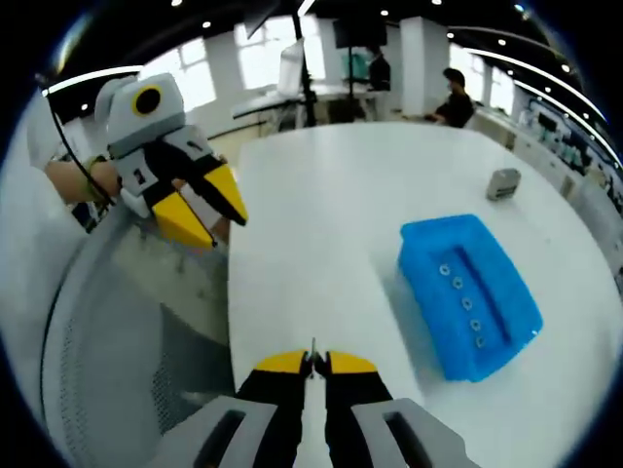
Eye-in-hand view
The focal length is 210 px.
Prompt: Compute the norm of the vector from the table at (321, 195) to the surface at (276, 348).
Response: About 9.8 in.

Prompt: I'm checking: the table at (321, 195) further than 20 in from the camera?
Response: No

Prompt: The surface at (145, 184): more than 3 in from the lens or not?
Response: Yes

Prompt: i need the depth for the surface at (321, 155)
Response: It's about 18.0 in away.

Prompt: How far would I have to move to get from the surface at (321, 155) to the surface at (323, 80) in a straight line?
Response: Close to 152.3 in.

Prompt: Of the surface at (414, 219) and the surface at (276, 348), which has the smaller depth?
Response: The surface at (276, 348) is closer.

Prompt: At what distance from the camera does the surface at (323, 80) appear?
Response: Its depth is about 115.7 in.

